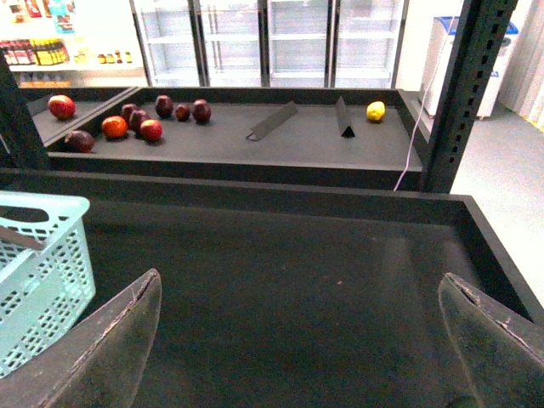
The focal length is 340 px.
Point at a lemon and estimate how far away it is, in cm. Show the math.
Position in the image: (376, 111)
Endpoints: (376, 101), (376, 122)
Size in the image = 122 - 101 = 21 px
True size ≈ 8.4 cm
Distance from the camera = focal length × true size / size in the image = 340 × 8.4 / 21 = 136.0 cm
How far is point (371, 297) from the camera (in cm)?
61.0
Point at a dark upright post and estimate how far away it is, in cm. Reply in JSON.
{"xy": [467, 85], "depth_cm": 62.9}
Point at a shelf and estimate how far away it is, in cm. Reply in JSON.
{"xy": [256, 144], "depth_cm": 116.0}
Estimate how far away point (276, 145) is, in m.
1.148
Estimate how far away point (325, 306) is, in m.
0.593
